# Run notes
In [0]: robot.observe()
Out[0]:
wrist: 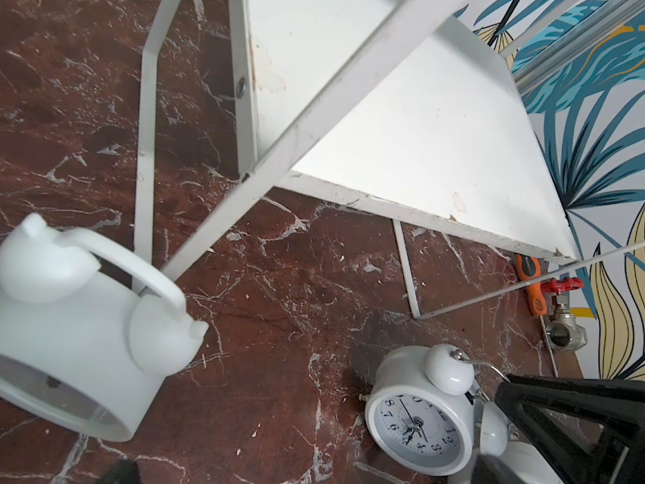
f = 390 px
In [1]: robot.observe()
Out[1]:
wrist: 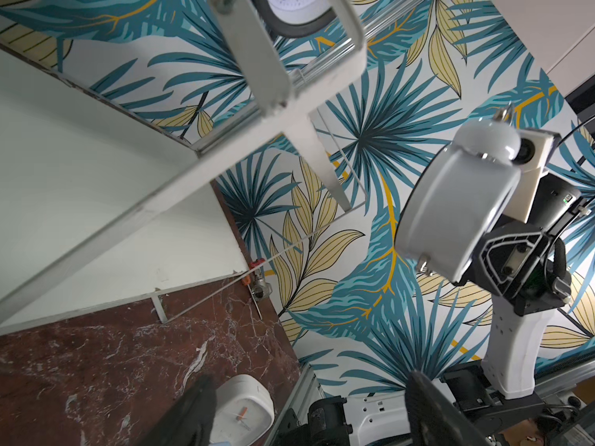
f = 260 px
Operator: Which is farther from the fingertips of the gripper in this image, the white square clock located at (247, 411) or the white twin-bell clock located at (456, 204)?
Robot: white square clock
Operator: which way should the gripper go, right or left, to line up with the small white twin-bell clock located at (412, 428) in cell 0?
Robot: right
